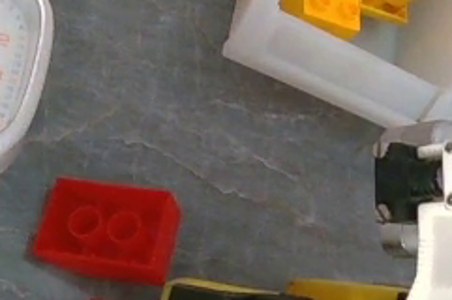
Is the red bricks's pixel x-coordinate greater than half the image width?
Answer: No.
Is the red bricks's pixel x-coordinate greater than half the image width?
Answer: No.
